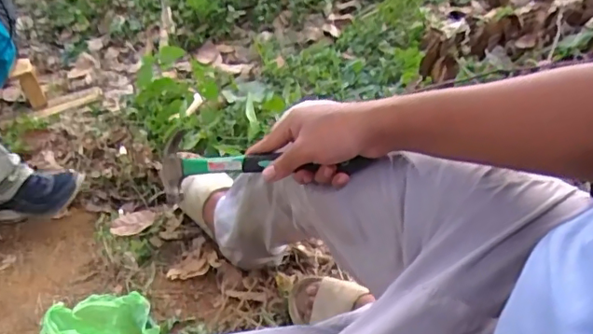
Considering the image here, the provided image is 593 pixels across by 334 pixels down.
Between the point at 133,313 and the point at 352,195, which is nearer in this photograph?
the point at 352,195

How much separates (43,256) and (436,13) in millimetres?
1688

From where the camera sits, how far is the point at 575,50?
1.481 meters

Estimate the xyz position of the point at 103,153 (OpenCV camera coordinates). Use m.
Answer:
(-0.540, -0.038, 1.476)

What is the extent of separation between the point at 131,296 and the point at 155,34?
1445mm

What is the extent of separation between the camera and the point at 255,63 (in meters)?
1.918

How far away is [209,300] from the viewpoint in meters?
0.994

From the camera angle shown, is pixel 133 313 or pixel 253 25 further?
pixel 253 25

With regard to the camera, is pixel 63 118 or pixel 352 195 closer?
pixel 352 195

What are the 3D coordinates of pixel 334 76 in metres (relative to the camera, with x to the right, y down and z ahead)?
(0.121, -0.291, 1.765)

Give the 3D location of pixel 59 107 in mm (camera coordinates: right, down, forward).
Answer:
(-817, -204, 1799)

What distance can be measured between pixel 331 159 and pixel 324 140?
23 millimetres

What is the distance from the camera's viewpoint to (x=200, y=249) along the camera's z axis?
3.600 feet

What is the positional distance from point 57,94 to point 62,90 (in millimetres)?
36

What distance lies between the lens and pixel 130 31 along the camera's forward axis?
2105 mm

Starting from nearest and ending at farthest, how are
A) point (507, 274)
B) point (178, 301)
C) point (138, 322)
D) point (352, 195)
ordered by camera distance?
point (507, 274), point (352, 195), point (138, 322), point (178, 301)

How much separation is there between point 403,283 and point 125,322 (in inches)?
20.54

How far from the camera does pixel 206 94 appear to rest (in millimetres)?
1663

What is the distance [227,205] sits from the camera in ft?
3.082

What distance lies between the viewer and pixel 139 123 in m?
1.683

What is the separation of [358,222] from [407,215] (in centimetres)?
6.8

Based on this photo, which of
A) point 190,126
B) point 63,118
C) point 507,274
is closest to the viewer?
point 507,274

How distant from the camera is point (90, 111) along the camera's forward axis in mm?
1758
